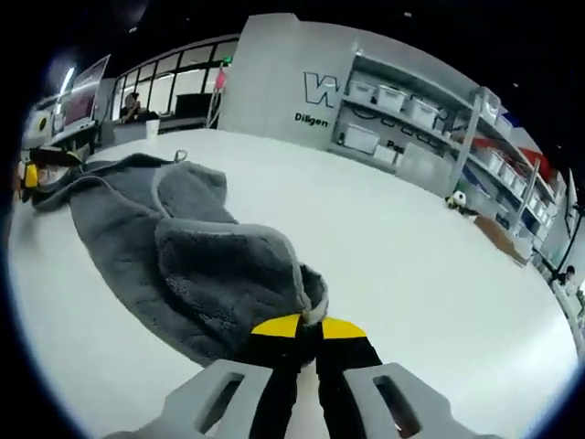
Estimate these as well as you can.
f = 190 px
distant one of the spot at pixel 426,143, the spot at pixel 463,239 = the spot at pixel 426,143
Euclidean distance the spot at pixel 458,187 to the spot at pixel 463,239 = 2503 mm
the spot at pixel 250,342 distance from lens = 73 mm
